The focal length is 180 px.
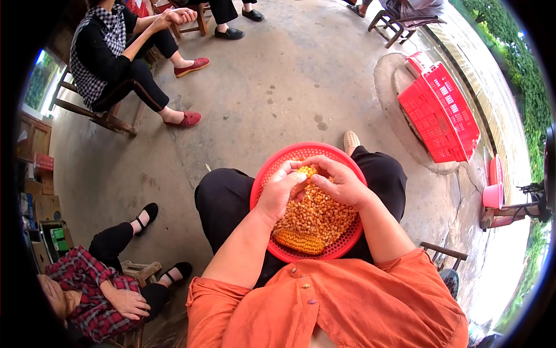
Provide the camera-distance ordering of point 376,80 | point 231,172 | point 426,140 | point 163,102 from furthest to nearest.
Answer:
point 376,80
point 426,140
point 163,102
point 231,172

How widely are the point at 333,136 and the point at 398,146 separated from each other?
465 millimetres

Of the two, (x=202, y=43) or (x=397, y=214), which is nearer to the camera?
(x=397, y=214)

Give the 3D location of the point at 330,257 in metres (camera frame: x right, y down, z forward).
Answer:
(0.108, 0.227, 0.410)

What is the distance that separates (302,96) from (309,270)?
2.832ft

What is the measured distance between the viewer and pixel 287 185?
336mm

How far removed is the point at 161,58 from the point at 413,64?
1905mm

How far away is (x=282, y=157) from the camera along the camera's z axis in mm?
438

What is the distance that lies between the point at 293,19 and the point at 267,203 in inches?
57.99

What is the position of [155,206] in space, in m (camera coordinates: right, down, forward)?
(-0.704, 0.201, 0.742)

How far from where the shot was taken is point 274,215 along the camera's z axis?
34.5 cm

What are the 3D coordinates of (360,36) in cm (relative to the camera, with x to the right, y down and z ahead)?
(62.0, -113.5, 112.7)

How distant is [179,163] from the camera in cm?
81.2

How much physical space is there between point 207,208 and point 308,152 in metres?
0.283

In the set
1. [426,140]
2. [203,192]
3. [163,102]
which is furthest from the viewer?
[426,140]

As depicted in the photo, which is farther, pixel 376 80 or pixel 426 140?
pixel 376 80

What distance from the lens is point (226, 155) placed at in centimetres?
84.6

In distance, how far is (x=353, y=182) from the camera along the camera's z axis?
0.343 m

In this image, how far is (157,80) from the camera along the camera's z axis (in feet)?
2.818

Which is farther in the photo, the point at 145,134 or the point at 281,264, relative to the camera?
the point at 145,134

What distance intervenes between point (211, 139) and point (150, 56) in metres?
0.850

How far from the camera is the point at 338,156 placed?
0.434m

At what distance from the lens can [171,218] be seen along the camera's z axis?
774mm
